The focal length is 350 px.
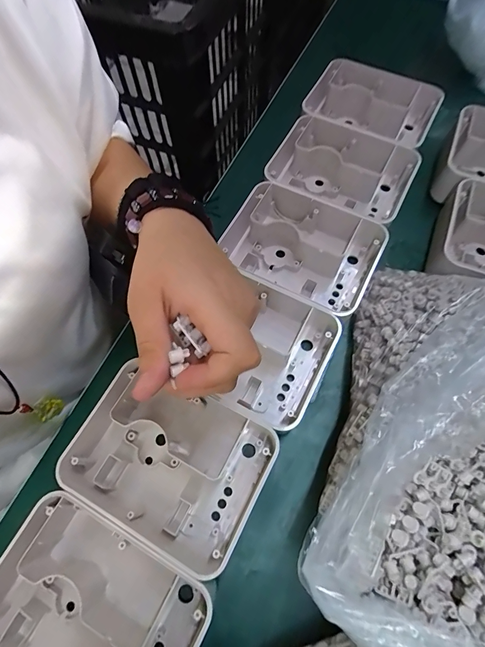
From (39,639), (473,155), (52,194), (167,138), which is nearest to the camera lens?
(52,194)

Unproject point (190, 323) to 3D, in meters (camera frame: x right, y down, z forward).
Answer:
(-0.027, 0.000, 0.180)

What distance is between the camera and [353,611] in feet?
0.525

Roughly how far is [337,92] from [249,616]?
49.5 cm

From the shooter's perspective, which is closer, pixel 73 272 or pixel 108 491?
pixel 73 272

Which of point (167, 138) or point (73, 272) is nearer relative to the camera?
point (73, 272)

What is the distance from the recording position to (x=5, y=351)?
0.194 meters

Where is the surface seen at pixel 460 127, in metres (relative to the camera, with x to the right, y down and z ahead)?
(0.240, -0.216, 0.384)

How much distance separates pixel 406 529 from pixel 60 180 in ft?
0.908

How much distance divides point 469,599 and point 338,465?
8.4 centimetres

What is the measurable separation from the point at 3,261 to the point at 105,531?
19.9 cm

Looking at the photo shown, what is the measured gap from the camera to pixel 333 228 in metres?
0.328

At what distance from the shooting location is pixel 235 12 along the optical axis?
40.2 centimetres

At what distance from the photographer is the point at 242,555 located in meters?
0.246

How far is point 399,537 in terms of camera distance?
18.2 centimetres

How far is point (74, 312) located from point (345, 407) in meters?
0.217

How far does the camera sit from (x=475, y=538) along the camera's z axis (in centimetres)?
18.5

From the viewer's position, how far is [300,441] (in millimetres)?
272

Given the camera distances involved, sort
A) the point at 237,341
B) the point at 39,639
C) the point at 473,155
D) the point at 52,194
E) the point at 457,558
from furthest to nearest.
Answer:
the point at 473,155, the point at 39,639, the point at 52,194, the point at 457,558, the point at 237,341

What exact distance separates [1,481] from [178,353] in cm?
21.5

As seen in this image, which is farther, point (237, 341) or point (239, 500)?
point (239, 500)

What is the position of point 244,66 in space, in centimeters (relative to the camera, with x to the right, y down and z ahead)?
(0.3, -35.7, 48.4)

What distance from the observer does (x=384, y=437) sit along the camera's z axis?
17.8cm
